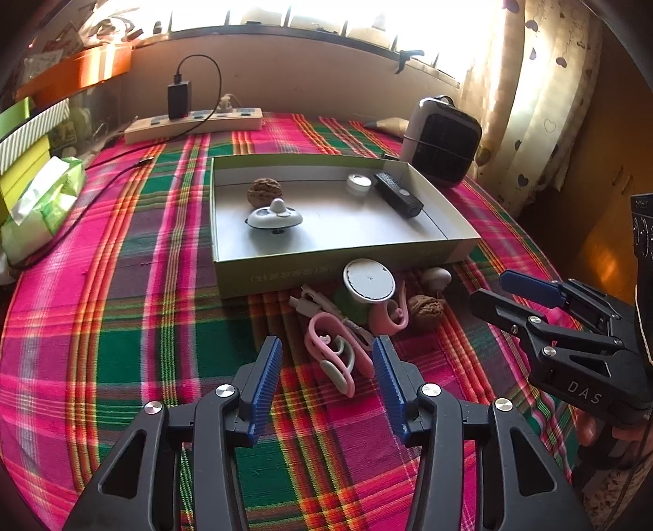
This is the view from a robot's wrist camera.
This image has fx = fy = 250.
To bring the camera into contact with one of the small white cap located at (x=359, y=184) or the white disc located at (x=369, y=280), which needs more travel? Answer in JSON.
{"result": "the small white cap"}

Picture this frame reflected across its horizontal center line. On which side of the white disc located at (x=369, y=280), right or left, does the walnut located at (x=264, y=192) land? Answer in JSON.
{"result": "left"}

After mirroring the image horizontally, which of the two has the larger x coordinate, the walnut located at (x=264, y=192) or the black remote located at (x=398, y=194)? Answer in JSON.
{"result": "the walnut"}

